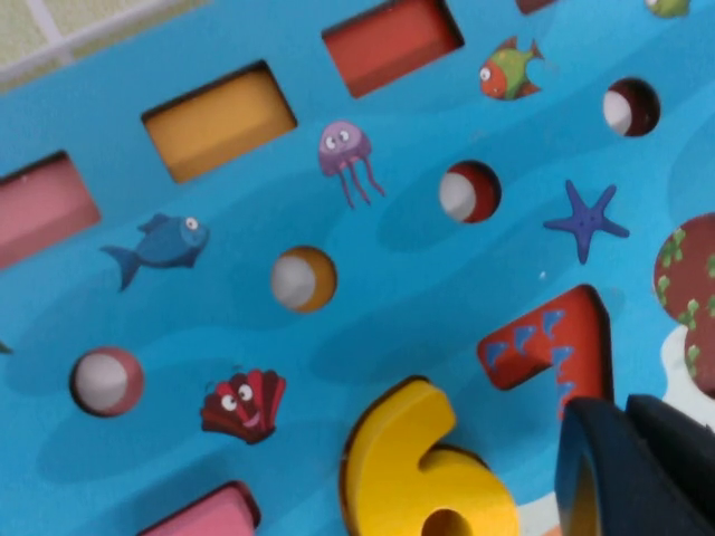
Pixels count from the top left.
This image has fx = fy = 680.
Which is nearest the camera out of point [658, 506] and point [444, 363]?
(a) point [658, 506] (b) point [444, 363]
a

Straight-line distance, point [364, 230] to point [518, 134]?
(a) 39 millimeters (b) 13 millimeters (c) 22 millimeters
a

How far is point [355, 29] from point [444, 363]?
(a) 101 millimeters (b) 71 millimeters
b

Point [385, 485]: more than 82 millimeters from the lens or not?
(a) Yes (b) No
a

distance from camera to point [499, 161]?
(a) 143 millimeters (b) 65 millimeters (c) 213 millimeters (d) 96 millimeters
a

